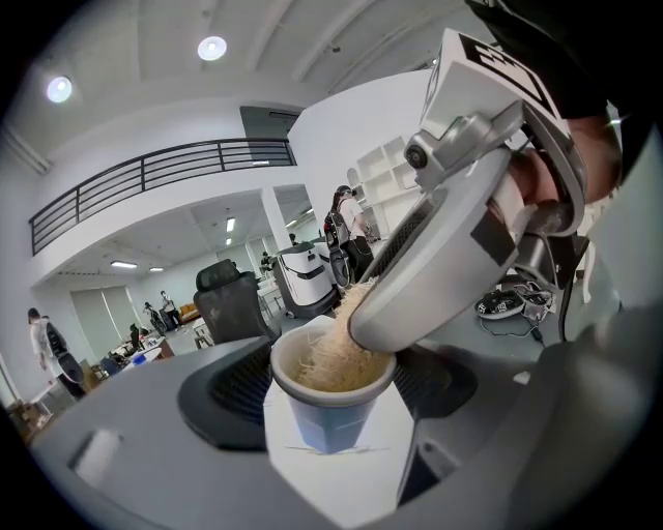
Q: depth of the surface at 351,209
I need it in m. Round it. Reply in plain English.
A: I'd say 1.7 m.
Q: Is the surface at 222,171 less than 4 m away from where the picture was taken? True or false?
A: true
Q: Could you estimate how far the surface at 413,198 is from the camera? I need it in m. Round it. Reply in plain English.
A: The depth is 1.8 m.
